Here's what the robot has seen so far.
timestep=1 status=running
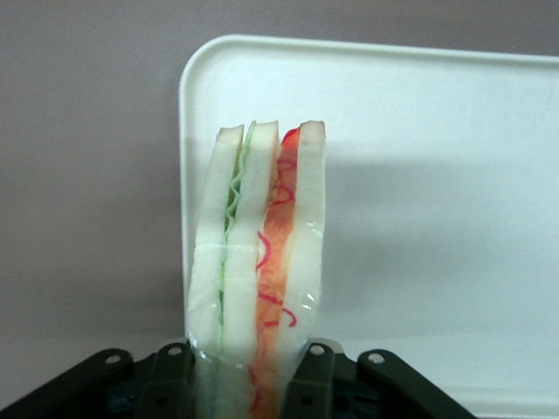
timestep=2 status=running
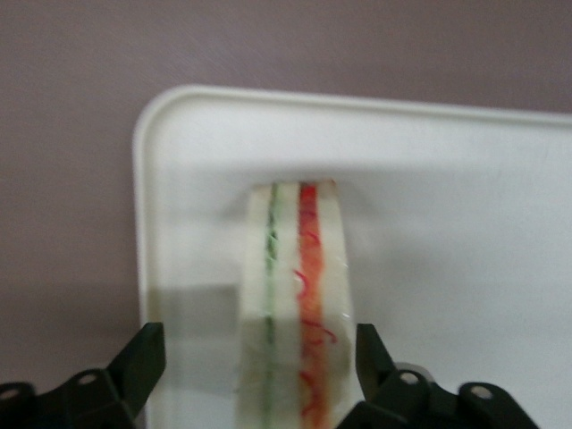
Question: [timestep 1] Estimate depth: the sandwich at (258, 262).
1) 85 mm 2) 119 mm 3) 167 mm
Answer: 2

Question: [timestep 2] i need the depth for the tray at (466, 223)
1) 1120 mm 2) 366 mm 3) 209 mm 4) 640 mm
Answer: 3

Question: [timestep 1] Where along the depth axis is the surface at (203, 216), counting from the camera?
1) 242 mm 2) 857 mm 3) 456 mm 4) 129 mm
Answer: 4

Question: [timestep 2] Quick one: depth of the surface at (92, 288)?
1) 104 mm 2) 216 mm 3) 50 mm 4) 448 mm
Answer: 2

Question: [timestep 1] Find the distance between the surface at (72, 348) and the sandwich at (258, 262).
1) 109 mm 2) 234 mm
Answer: 2

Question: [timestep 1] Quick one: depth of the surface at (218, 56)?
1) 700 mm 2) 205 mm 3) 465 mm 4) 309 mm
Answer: 2

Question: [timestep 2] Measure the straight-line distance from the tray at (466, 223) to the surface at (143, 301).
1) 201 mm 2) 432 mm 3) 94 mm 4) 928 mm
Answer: 1

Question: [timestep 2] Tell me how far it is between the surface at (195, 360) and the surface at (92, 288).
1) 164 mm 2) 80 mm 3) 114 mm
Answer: 2

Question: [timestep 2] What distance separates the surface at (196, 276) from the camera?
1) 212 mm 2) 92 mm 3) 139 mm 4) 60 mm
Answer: 1

